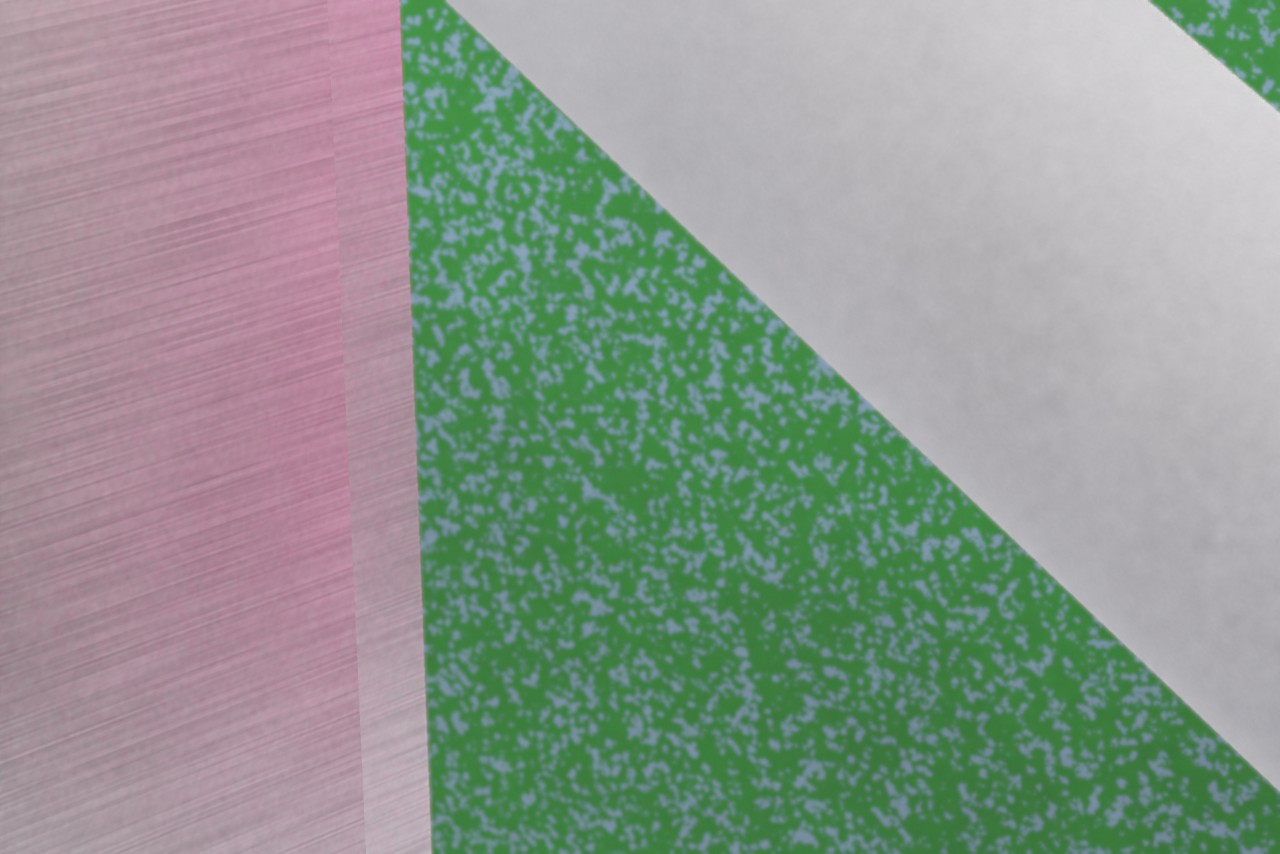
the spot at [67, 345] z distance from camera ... 32.5 cm
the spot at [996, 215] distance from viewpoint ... 43.1 cm
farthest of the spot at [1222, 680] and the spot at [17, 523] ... The spot at [1222, 680]
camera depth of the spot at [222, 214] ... 33.4 cm
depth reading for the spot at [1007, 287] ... 43.0 cm
